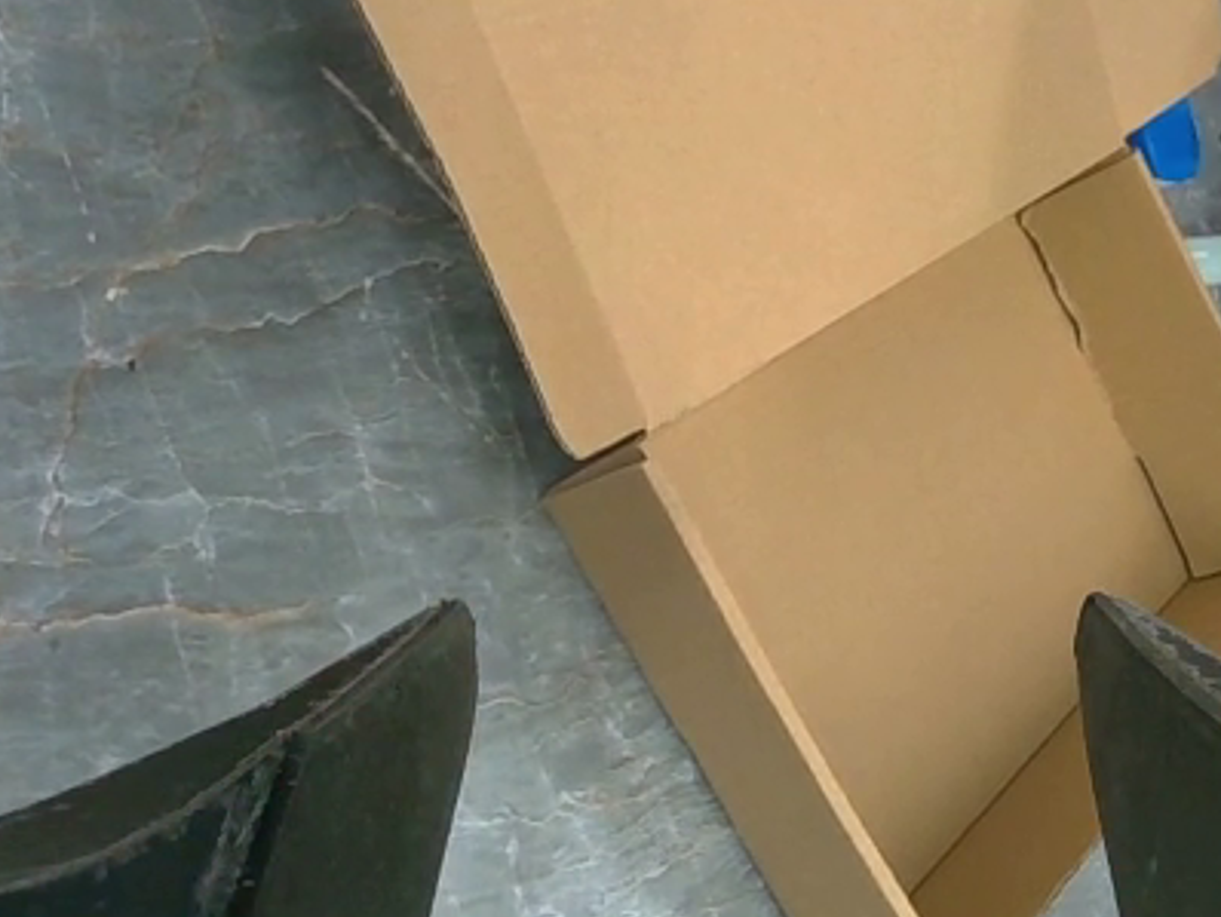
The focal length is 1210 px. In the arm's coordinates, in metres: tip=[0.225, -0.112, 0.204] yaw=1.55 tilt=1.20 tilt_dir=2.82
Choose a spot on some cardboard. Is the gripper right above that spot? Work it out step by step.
Cardboard: at (765, 29)
Going straight down, the gripper lands at: (315, 689)
Offset right in the picture ≈ 0.084 m
Offset up in the picture ≈ 0.178 m
Picture right, in the arm's axes = (cos(yaw), sin(yaw)) = (cos(1.55), sin(1.55)) = (0.021, 1.000)
Picture up, in the arm's axes = (-sin(yaw), cos(yaw)) = (-1.000, 0.021)
Move = offset right × picture right + offset up × picture up = 0.084 × (0.021, 1.000) + 0.178 × (-1.000, 0.021) = (-0.176, 0.088) m
New position = tip + move = (0.225, -0.112) + (-0.176, 0.088) = (0.049, -0.024) m
Distance to move = √((-0.176)² + 0.088²) = 0.197 m
Lined up (within 0.02 m)? 0.197 ≥ 0.02, so no
